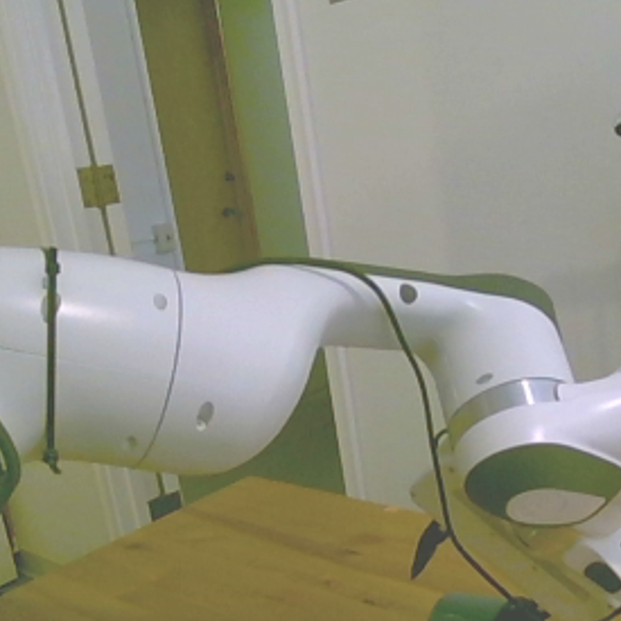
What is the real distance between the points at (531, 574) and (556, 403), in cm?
22.3
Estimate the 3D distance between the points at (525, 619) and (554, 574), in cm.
8.0
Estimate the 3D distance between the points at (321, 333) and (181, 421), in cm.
11.2
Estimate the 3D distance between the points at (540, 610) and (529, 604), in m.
0.011
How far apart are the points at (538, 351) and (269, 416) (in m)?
0.215
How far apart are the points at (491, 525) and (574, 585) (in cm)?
8.2
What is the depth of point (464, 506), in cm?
73.4
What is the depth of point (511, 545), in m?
0.727
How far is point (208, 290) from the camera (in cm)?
45.2
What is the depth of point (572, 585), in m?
0.718
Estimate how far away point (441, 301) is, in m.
0.600
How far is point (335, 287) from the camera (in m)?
0.537
